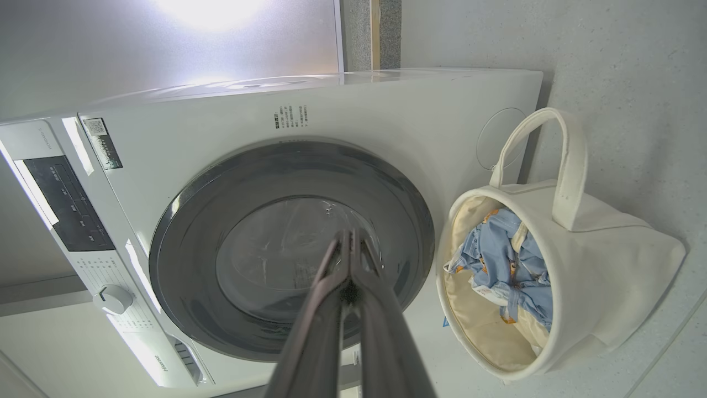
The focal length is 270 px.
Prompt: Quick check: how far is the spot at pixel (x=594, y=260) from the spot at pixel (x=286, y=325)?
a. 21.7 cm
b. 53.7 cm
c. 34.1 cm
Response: b

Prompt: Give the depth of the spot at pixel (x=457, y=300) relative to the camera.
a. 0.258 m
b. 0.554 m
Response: b

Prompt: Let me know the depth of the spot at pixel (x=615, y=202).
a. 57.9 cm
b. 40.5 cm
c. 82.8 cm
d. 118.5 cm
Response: b

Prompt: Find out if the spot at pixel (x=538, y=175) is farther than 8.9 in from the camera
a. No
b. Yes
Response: b

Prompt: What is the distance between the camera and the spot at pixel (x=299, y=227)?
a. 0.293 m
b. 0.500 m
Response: b

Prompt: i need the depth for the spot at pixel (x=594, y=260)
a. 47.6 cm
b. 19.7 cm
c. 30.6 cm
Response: c

